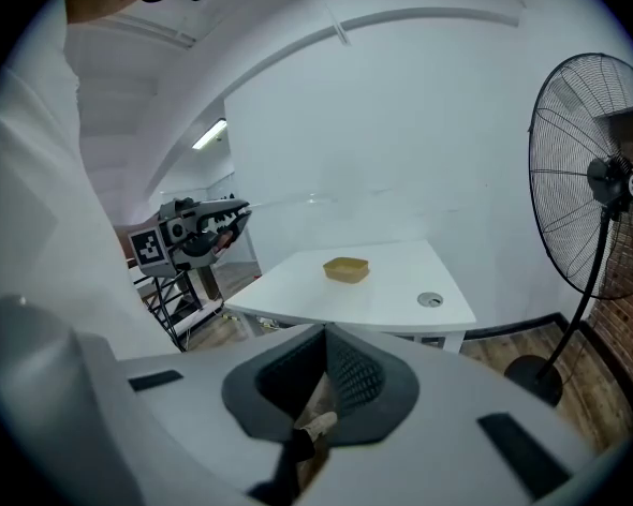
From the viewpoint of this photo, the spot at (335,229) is 90.3 cm away.
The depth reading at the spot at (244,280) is 280.9 cm.
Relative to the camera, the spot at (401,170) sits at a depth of 66.8 cm.
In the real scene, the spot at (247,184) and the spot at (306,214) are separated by 51.1 cm, point to point.
